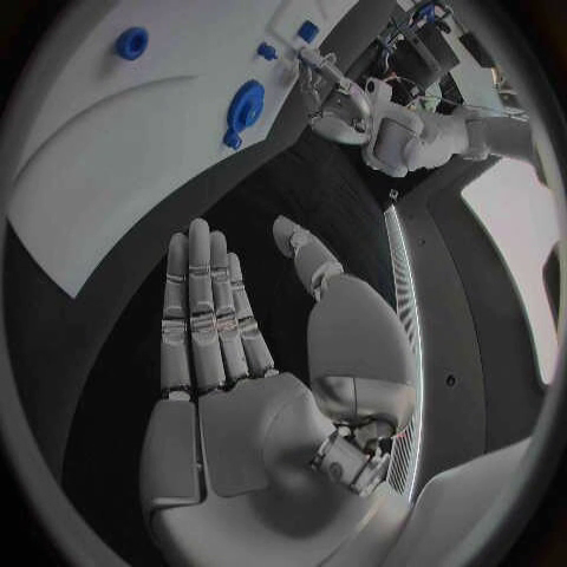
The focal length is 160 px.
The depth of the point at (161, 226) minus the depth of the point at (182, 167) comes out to 0.048 m.
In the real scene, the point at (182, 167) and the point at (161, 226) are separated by 0.089 m, point to point.
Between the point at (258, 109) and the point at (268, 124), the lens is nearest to the point at (258, 109).
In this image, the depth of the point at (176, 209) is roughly 0.206 m.
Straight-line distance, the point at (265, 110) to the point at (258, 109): 0.074 m.
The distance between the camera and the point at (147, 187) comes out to 0.110 m.
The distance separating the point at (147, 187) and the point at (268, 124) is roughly 0.265 m.
